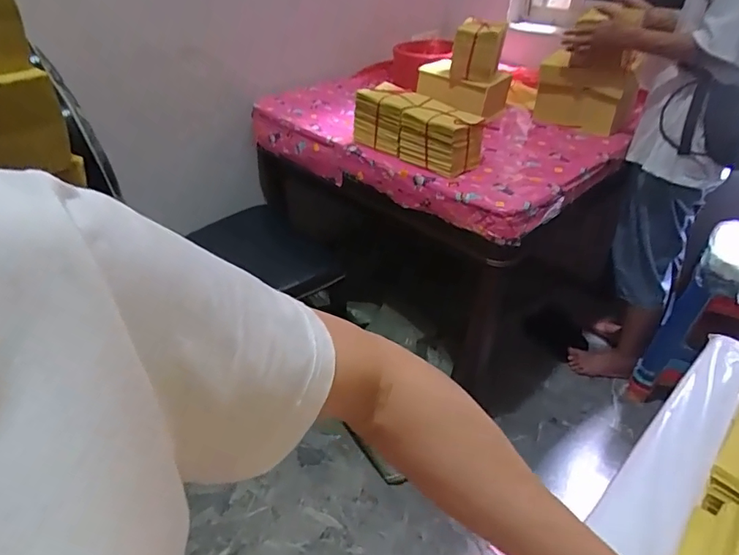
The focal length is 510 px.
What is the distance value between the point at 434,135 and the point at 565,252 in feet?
2.83

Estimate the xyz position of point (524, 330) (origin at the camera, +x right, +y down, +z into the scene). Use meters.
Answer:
(0.665, 0.227, 2.169)

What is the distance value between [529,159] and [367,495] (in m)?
1.02

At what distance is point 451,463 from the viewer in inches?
12.47

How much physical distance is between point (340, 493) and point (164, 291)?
138.1 centimetres

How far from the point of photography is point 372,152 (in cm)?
133.8

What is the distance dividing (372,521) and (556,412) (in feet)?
2.30

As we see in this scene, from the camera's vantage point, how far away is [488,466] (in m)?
0.31

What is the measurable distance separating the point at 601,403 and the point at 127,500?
1.81 metres

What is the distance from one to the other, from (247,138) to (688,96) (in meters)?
1.32

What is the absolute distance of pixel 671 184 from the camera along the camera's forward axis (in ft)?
4.29

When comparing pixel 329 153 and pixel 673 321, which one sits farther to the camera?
pixel 673 321

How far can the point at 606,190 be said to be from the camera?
1.38 meters

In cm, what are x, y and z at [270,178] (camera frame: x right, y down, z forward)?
(-36.0, -36.0, 183.9)

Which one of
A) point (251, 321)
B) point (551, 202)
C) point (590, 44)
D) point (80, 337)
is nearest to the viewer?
point (80, 337)

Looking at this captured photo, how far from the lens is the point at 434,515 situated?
1.40 meters

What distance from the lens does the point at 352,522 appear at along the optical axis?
1377 mm

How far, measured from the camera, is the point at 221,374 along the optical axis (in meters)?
0.21

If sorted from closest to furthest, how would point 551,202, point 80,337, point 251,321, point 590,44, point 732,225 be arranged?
point 80,337 → point 251,321 → point 551,202 → point 590,44 → point 732,225

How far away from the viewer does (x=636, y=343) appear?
5.570ft

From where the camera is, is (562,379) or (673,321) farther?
(562,379)

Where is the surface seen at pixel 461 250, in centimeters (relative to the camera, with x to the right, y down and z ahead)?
(22.8, -6.6, 125.6)

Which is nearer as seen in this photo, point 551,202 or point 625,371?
point 551,202
